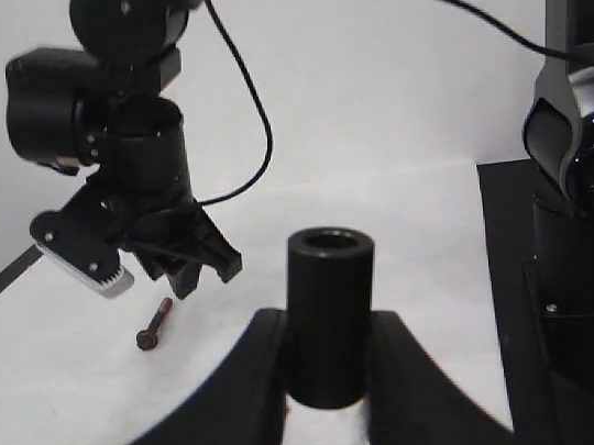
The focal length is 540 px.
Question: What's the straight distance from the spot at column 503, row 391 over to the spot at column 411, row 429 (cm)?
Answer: approx. 33.7 cm

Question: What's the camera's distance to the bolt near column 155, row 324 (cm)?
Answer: approx. 53.2 cm

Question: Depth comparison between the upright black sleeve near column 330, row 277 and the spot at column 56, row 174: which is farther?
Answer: the spot at column 56, row 174

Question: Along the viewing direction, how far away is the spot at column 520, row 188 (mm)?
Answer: approx. 608 mm

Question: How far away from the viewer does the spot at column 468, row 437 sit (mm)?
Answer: approx. 71 mm

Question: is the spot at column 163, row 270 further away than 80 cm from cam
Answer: no

